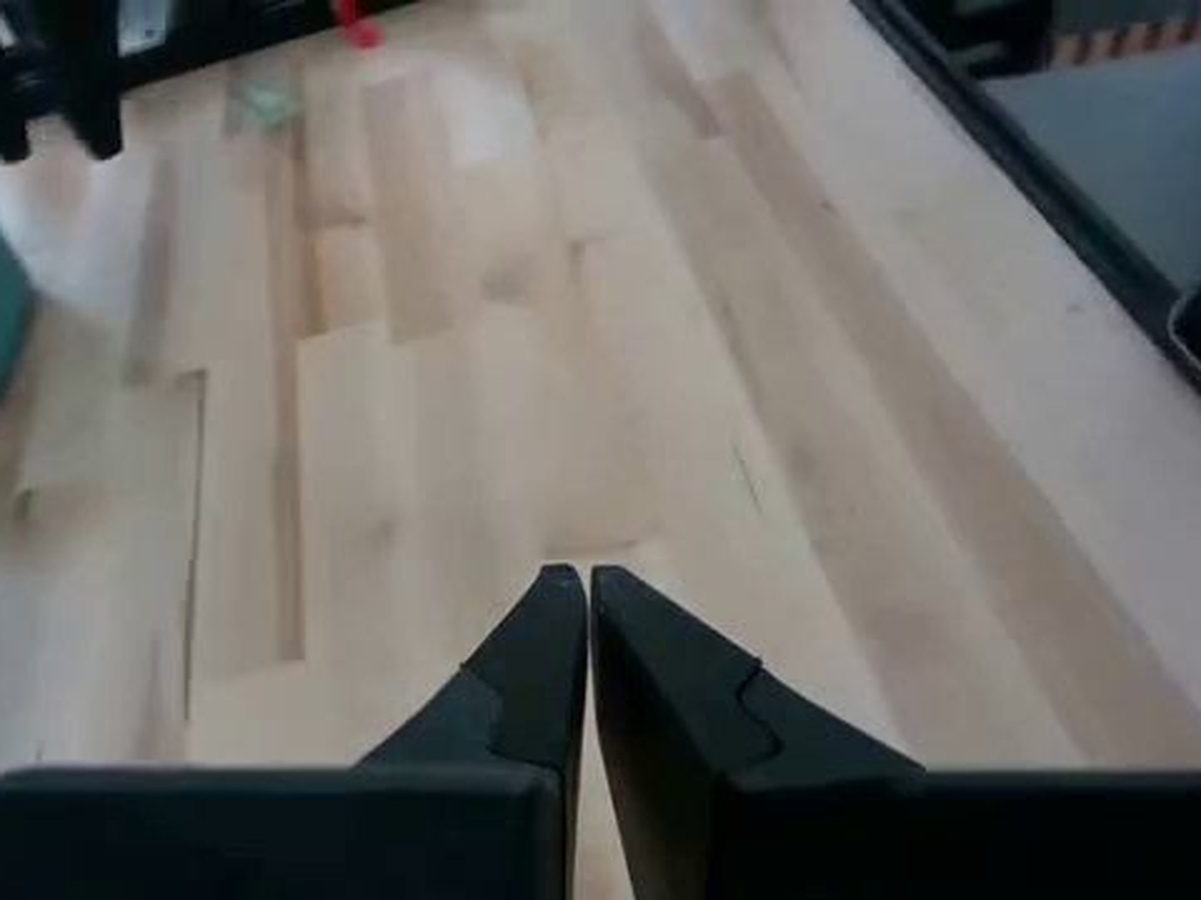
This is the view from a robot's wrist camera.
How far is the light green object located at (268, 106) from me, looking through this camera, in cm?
48.6
